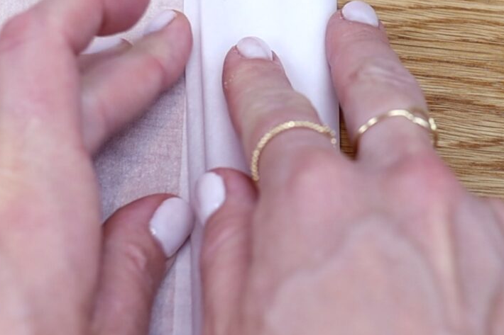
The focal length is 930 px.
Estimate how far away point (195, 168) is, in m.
0.229
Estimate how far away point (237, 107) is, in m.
0.225
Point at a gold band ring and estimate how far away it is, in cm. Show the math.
Pixel: (281, 130)
Opposite edges: (252, 156), (324, 125)
Apparent span = √((324 - 252)² + (156 - 125)²) = 78 px
Real span ≈ 1.8 cm
Depth = focal length × real span / apparent span = 930 × 1.8 / 78 = 21.5 cm
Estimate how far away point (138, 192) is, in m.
0.229
